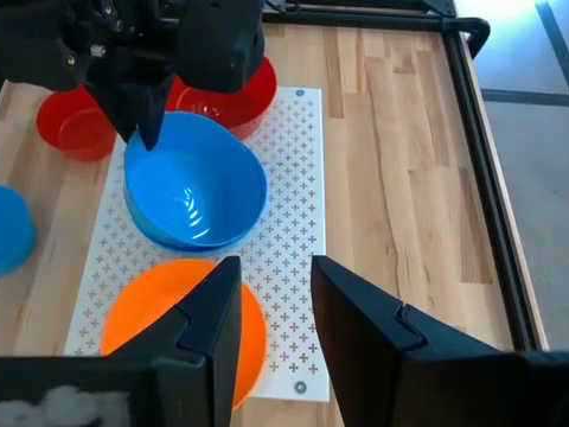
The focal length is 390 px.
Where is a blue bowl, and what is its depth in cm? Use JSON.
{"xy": [196, 189], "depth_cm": 36.5}
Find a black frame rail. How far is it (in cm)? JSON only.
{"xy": [411, 21], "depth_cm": 66.3}
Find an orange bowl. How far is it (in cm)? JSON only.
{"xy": [159, 288], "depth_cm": 30.3}
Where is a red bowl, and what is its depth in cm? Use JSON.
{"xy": [235, 108], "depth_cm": 40.7}
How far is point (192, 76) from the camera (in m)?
0.214
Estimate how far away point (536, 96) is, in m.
1.715
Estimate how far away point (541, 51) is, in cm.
184.0
